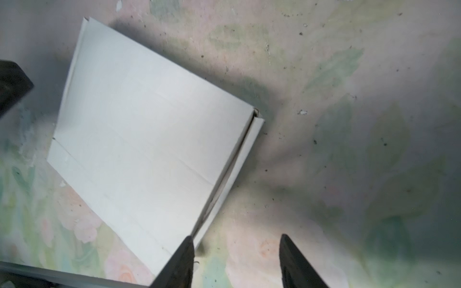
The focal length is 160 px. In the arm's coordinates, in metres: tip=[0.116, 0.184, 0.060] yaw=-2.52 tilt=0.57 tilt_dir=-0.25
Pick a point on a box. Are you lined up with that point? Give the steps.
Box: pixel (149, 129)
Going straight down, the gripper lands at: (255, 209)
Gap right in the image ≈ -0.085 m
Gap up in the image ≈ 0.066 m
Image right, in the arm's axes = (cos(yaw), sin(yaw)) = (cos(-2.52), sin(-2.52)) = (-0.813, -0.582)
Image up, in the arm's axes = (-sin(yaw), cos(yaw)) = (0.582, -0.813)
Move = gap right · image right + gap up · image up = -0.085 · (-0.813, -0.582) + 0.066 · (0.582, -0.813) = (0.108, -0.004) m
Target = tip + move = (0.116, 0.184) + (0.108, -0.004) = (0.224, 0.180) m
Distance to move = √(0.108² + (-0.004)²) = 0.108 m
Lined up (within 0.02 m)? 0.108 ≥ 0.02, so no
